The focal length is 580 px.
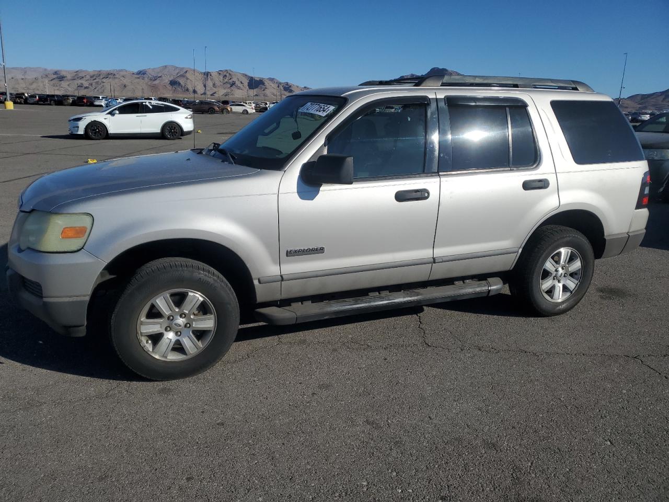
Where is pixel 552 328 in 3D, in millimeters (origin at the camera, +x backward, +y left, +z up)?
(-4914, -1858, -662)

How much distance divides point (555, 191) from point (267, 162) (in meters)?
2.41

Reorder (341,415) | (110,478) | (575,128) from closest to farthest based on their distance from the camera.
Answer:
(110,478)
(341,415)
(575,128)

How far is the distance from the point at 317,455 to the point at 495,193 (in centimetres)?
252

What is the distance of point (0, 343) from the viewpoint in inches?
166

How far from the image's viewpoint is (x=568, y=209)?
4.88 metres

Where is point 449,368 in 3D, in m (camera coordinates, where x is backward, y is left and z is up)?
(-4.14, -0.83, -0.84)

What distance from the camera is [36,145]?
58.3 feet

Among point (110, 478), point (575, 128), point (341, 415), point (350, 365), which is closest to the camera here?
point (110, 478)

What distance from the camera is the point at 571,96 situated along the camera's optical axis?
16.6 ft

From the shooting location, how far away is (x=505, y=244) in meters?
4.73

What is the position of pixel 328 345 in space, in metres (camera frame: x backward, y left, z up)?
(-4.45, 0.05, -0.73)

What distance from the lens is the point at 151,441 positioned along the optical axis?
3186mm

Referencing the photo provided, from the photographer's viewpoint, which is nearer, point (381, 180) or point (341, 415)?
point (341, 415)

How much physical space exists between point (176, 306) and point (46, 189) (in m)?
1.20

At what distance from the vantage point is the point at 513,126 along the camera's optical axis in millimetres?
4734

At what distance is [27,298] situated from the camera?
360 cm

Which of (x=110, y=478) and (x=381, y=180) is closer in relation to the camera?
(x=110, y=478)

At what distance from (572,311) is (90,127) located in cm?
1966

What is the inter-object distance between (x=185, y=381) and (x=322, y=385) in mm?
921

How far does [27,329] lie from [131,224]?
164 cm

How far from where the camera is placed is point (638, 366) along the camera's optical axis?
4.27 m

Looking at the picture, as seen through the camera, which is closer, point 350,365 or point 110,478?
point 110,478
